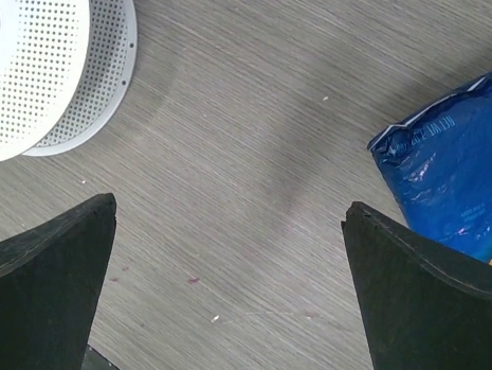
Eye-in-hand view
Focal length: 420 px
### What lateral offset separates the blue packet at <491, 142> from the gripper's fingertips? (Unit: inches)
right: 5.8

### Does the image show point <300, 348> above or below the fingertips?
below

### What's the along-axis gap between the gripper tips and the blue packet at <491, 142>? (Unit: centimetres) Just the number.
7.6

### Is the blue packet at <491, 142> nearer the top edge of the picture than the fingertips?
yes

